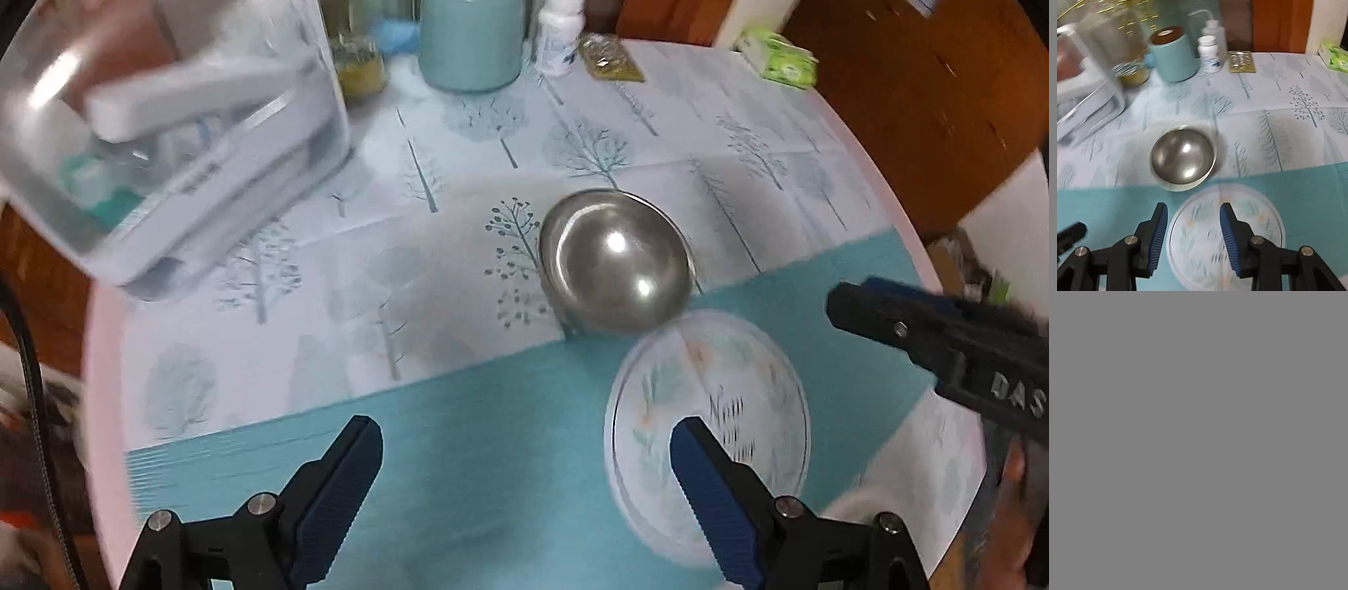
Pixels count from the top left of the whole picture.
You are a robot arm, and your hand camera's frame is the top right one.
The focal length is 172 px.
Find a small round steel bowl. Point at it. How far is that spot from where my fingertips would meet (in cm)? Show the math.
Where the fingertips would meet: at (1194, 209), depth ≈ 12.9 cm
Small round steel bowl: at (1183, 158), depth ≈ 30.7 cm
Ahead = object depth - fingertip depth = 30.7 - 12.9 = 17.8 cm
Right of the fingertips ≈ -1.8 cm
Down from the fingertips ≈ -4.3 cm
Straight-line distance = sqrt(ahead^2 + right^2 + down^2) = sqrt(17.8^2 + (-1.8)^2 + (-4.3)^2) = 18.4 cm
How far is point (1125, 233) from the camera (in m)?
0.299
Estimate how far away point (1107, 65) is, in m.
0.336
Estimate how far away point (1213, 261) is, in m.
0.251
